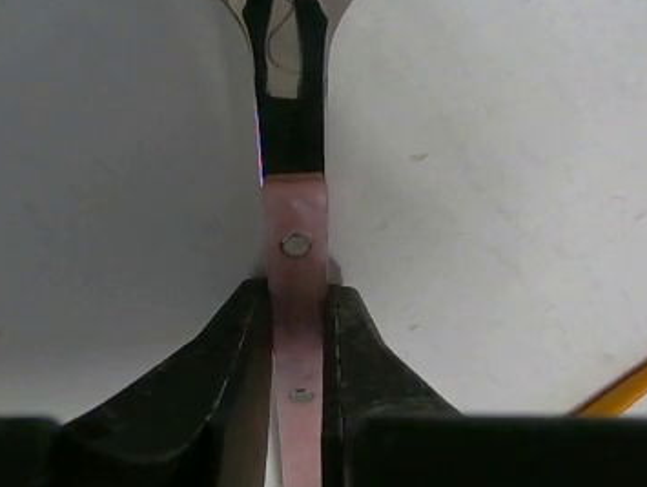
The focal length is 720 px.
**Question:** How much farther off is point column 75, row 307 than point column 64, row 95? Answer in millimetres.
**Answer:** 29 mm

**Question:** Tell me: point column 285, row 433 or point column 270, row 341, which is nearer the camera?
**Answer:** point column 270, row 341

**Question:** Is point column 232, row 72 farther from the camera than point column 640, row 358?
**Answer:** no

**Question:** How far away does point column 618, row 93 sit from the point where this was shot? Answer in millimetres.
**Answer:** 132 mm

